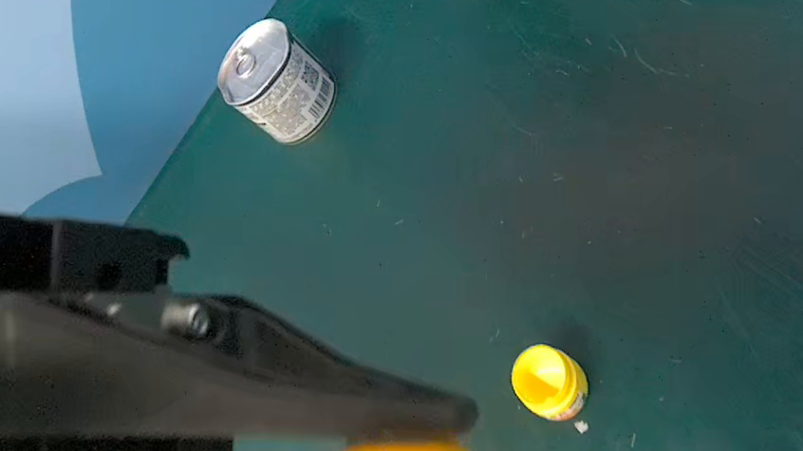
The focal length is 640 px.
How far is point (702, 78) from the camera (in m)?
0.39
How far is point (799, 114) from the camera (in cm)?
35.4
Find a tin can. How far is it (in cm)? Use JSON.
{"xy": [275, 83], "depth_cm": 51.3}
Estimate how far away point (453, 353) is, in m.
0.40
